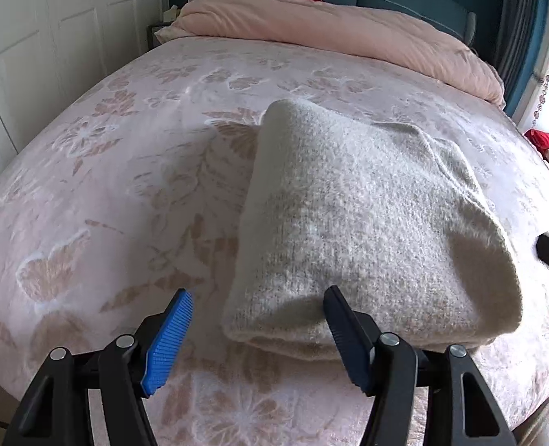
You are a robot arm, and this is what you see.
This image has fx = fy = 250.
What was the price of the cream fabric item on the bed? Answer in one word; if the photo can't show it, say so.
Unknown

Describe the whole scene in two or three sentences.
A cream, textured piece of fabric, apparently a folded garment, lies on a bed with a pale pink patterned cover. A rolled or folded peach-pink bedding item stretches across the far end of the bed, with white panels at the left and teal fabric at the right. Black gripper parts with blue pads reach in from the bottom of the view.

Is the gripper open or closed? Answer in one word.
Open

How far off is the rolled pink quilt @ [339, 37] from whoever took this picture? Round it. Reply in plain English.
Depth: 0.69 m.

